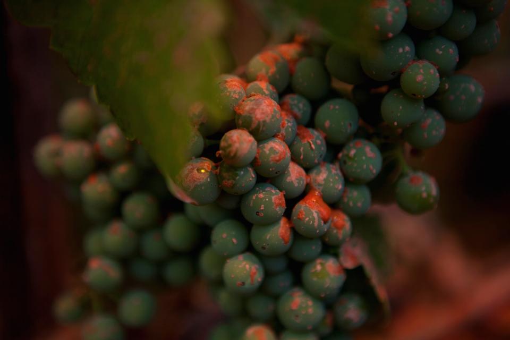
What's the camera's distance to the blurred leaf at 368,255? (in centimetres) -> 20.6 cm
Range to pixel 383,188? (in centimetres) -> 18.6 cm
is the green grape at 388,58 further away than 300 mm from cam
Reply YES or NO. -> NO
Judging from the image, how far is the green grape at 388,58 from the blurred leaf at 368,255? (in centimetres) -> 7.3 cm
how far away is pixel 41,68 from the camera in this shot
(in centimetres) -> 22.3 cm
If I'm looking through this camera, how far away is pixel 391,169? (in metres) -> 0.182 m
